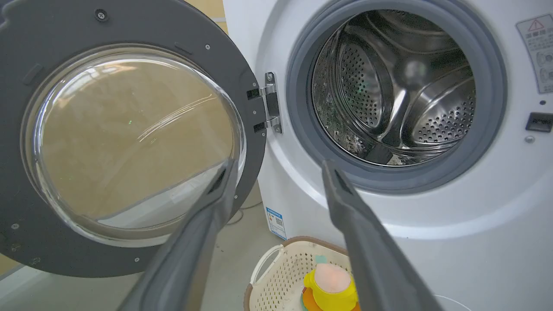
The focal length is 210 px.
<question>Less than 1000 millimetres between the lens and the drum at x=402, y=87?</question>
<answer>yes</answer>
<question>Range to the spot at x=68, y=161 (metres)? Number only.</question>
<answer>0.323</answer>
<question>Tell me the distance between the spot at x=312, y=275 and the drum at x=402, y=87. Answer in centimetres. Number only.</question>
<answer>58.7</answer>
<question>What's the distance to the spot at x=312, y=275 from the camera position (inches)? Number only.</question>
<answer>18.9</answer>
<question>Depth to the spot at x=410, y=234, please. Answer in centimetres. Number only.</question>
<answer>37.9</answer>
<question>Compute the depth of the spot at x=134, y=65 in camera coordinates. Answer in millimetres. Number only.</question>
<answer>332</answer>
